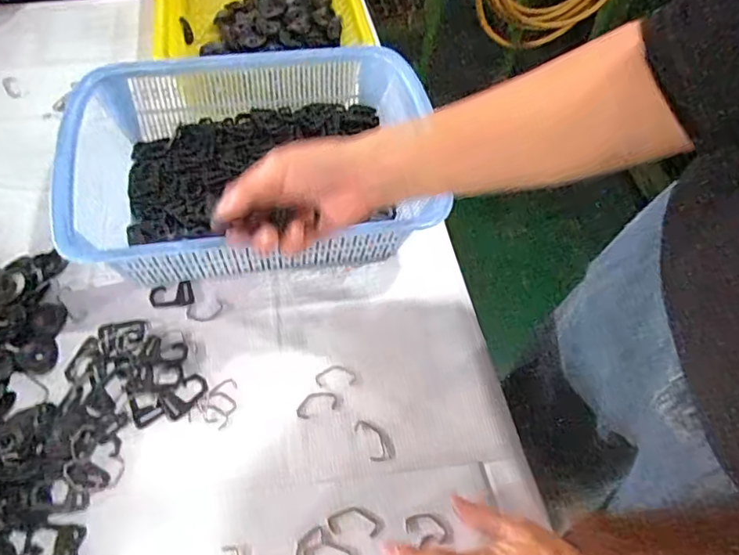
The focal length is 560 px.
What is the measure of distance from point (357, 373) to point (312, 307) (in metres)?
0.081

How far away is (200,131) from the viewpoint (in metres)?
0.621

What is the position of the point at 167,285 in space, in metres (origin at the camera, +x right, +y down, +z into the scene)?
(-0.202, 0.008, 0.544)

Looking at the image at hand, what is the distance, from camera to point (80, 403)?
0.474 metres

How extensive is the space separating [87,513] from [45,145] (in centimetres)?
42.4

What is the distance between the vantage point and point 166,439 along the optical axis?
1.553ft

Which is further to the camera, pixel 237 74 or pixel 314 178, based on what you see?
pixel 237 74

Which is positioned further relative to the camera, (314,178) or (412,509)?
(412,509)

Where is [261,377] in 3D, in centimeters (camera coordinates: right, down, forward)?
(-10.0, 9.2, 50.7)

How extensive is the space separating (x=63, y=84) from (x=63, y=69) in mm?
38

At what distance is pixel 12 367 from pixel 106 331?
8.3 centimetres

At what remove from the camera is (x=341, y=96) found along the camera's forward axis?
0.646 metres

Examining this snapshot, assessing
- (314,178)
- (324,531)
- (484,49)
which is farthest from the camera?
(484,49)

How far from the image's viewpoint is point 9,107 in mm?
671

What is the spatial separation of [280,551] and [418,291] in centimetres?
26.8

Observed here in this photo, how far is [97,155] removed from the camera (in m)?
0.582

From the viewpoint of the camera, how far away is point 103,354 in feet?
1.657

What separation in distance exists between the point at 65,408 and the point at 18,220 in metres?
0.229

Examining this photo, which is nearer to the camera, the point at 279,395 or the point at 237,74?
the point at 279,395

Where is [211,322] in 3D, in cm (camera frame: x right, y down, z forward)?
(-15.4, 4.3, 53.3)

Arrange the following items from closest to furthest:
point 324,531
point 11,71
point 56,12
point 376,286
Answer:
1. point 324,531
2. point 376,286
3. point 11,71
4. point 56,12

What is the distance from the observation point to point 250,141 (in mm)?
622

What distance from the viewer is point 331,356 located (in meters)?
0.524
